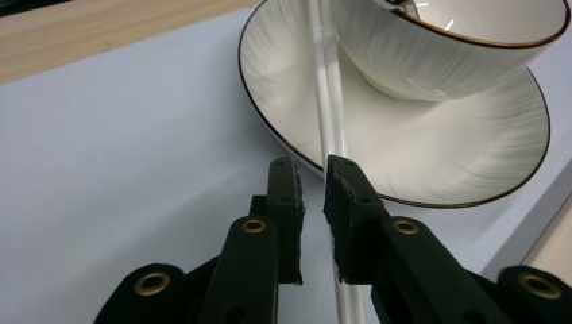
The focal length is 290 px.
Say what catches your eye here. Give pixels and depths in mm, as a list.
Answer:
- bowl [447,41]: 118 mm
- white spoon [327,101]: 140 mm

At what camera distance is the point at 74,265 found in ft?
0.422

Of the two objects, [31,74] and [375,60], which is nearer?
[375,60]

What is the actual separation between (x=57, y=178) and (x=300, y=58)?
0.155m

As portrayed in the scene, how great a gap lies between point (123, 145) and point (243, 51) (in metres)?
0.083

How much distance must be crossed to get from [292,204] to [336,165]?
0.026m

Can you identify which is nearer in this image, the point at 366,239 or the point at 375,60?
the point at 366,239

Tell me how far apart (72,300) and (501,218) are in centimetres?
21.9

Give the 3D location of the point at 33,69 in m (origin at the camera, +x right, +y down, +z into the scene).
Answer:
(-0.171, -0.063, 0.197)

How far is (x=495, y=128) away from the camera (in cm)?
17.8

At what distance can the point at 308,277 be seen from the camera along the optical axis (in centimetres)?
13.8

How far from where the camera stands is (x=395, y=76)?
145 mm

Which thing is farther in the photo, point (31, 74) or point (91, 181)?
point (31, 74)

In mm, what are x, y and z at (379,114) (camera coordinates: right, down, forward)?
(59, -30, 183)

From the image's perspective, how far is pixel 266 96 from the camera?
0.552 ft

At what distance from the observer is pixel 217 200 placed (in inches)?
5.93

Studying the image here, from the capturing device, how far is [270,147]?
6.69 inches

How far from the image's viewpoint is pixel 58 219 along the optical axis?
13.7cm
